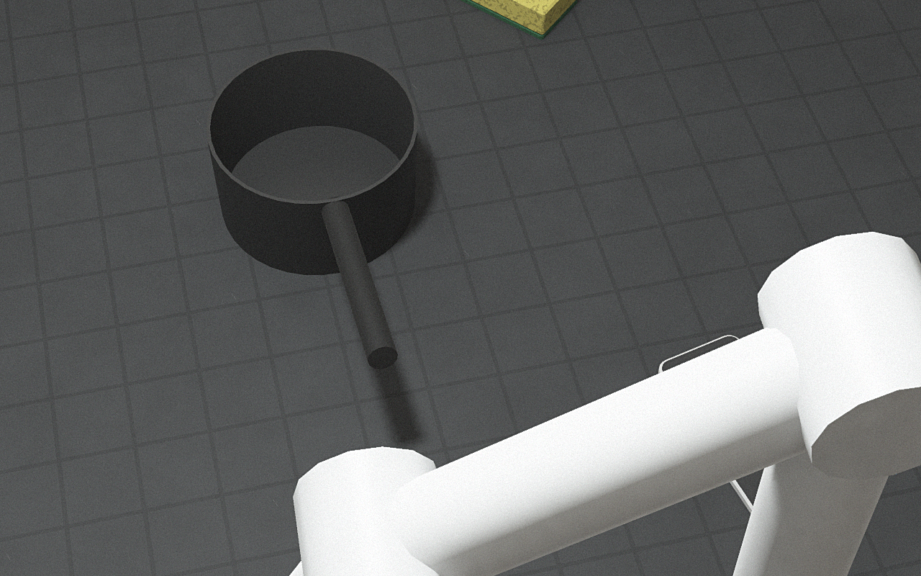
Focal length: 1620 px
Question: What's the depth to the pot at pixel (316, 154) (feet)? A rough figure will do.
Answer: 5 feet or so.

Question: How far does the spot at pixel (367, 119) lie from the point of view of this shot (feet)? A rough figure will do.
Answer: Depth: 5 feet.

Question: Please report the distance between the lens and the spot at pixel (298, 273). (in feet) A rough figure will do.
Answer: Roughly 4 feet from the viewpoint.

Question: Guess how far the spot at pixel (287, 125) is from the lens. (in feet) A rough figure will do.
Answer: Close to 5 feet.

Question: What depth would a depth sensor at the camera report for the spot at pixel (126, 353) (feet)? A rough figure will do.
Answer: Looks like 4 feet.

